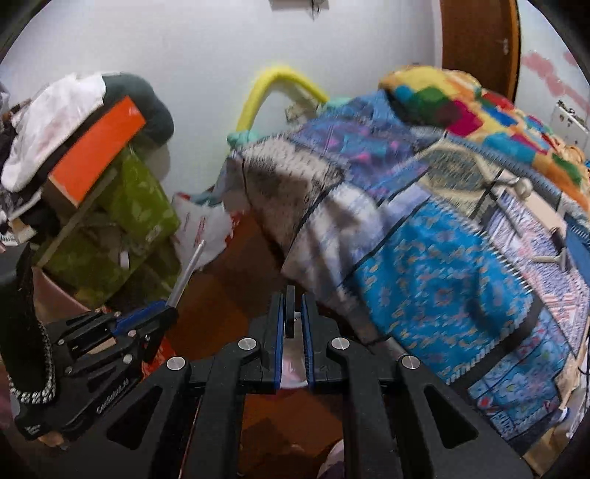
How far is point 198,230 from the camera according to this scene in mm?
815

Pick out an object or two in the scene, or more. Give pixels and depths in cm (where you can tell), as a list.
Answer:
- pen (190, 265)
- patchwork quilt (424, 258): 27.2 cm
- orange box (100, 147)

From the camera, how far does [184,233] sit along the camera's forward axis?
80.8 centimetres

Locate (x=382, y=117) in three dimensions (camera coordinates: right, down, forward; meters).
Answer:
(0.300, -0.399, 0.596)

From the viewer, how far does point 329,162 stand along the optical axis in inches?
13.41

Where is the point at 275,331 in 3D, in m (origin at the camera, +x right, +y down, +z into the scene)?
(-0.005, 0.032, 0.080)

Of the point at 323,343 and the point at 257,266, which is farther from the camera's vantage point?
the point at 257,266

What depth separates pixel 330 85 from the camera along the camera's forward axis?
1.125m

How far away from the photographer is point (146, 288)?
0.708m

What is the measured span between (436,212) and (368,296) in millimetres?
166

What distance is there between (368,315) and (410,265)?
100 mm

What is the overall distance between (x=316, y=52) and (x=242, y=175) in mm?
1051

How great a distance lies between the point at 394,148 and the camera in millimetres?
363

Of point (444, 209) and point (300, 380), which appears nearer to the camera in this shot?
point (300, 380)

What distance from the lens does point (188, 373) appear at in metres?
0.060

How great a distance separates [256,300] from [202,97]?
86.8 cm

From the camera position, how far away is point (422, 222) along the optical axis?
0.947 ft

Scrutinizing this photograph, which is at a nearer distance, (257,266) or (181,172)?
(257,266)
